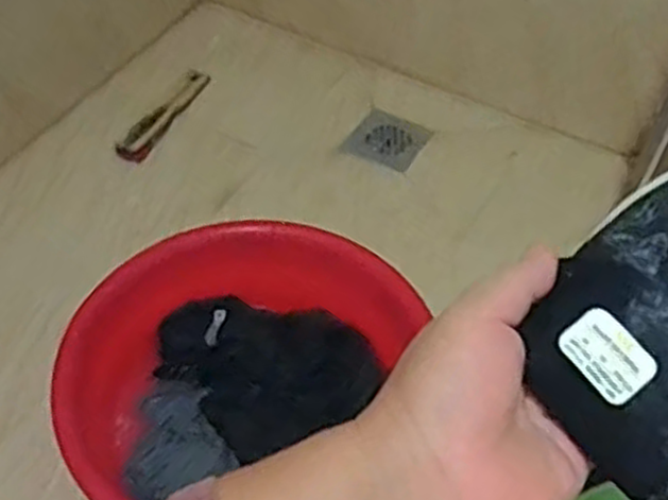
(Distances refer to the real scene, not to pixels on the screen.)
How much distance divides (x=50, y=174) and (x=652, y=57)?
78.1 cm

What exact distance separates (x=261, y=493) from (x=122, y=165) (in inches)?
35.03

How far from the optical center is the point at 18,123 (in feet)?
3.78

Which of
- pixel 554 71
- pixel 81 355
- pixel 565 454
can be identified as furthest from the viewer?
pixel 554 71

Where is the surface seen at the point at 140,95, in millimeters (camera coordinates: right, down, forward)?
(-269, -215, 1155)

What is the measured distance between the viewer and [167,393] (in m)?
0.88

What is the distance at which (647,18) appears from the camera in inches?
40.76

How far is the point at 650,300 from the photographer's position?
0.33 m

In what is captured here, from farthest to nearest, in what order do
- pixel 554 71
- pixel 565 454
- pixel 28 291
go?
pixel 554 71 → pixel 28 291 → pixel 565 454

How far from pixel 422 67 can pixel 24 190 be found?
0.58m

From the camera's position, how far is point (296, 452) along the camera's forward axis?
29.8 cm

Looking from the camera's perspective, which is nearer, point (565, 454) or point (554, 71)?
point (565, 454)

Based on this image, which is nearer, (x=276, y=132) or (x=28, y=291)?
(x=28, y=291)

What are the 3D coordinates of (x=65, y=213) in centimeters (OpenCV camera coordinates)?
(-34.7, -4.6, 106.5)

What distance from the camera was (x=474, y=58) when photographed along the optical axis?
1.18 m

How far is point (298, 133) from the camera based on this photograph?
1.18 m

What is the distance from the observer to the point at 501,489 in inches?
11.52

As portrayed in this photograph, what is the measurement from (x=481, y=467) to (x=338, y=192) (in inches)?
31.68

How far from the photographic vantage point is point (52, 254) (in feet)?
3.40

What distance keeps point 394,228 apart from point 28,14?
0.56 metres

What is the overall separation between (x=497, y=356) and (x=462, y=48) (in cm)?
93.3

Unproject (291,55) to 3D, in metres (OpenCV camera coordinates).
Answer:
(-0.065, -0.294, 1.267)

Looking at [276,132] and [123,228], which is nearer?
[123,228]
